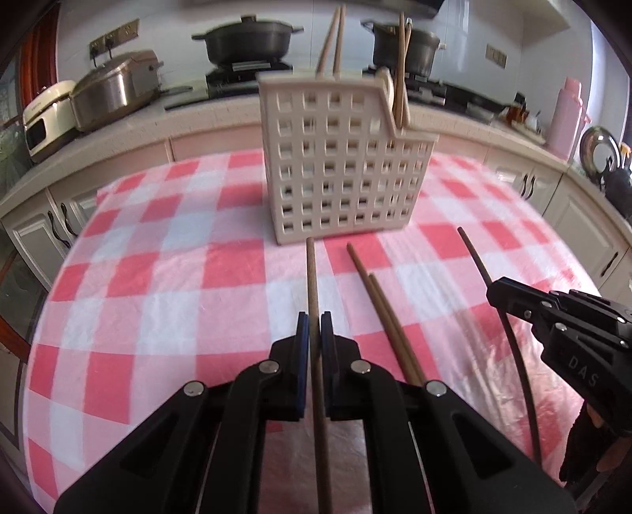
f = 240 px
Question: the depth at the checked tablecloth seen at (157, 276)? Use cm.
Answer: 19.6 cm

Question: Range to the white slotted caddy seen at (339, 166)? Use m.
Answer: 0.180 m

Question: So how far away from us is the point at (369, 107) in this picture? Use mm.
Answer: 147 mm

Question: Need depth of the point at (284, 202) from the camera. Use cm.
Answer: 19.3 cm

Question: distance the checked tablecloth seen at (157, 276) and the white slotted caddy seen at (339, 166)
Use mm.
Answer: 190 mm

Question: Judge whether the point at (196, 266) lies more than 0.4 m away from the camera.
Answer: No

